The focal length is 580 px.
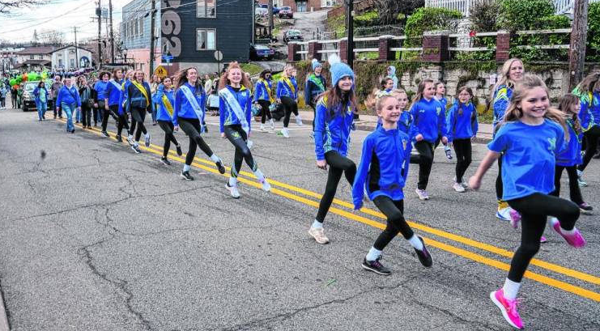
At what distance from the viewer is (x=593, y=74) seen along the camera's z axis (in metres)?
8.17

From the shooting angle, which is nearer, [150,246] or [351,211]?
[150,246]

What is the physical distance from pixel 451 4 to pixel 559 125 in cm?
2640

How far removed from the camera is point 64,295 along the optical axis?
4.69 m

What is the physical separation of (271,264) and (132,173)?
5.86 metres

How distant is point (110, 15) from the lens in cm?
5326

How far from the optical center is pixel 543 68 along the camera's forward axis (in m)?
17.8

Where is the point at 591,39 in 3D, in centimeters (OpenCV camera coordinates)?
(857, -371, 1704)

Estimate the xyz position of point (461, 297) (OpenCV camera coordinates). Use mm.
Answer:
(1261, 1028, 4514)

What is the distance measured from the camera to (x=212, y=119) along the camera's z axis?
2258cm

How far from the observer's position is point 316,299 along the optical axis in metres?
4.55

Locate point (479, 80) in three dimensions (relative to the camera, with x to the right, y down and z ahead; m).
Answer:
(6.11, -2.89, 19.70)

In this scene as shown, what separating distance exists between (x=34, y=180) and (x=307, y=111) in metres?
16.9

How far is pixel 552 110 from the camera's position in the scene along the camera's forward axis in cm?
438

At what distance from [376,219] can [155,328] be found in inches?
137

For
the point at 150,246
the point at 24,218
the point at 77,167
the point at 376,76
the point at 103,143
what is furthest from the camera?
the point at 376,76

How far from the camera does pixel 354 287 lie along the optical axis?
478 centimetres

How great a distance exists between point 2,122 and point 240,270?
22770 mm

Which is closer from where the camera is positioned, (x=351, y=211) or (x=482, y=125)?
(x=351, y=211)

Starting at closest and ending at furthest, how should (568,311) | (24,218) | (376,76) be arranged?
(568,311), (24,218), (376,76)

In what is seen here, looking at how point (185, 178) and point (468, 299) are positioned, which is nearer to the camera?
point (468, 299)

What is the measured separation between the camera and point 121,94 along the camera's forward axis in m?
14.3

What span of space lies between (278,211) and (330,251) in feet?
5.84
